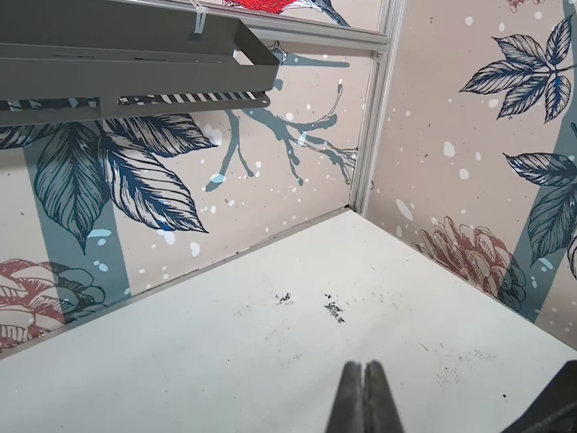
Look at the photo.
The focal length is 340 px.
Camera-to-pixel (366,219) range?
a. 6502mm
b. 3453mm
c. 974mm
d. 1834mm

c.

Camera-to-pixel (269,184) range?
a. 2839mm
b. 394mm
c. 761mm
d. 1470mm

c.

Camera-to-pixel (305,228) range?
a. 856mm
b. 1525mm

a.

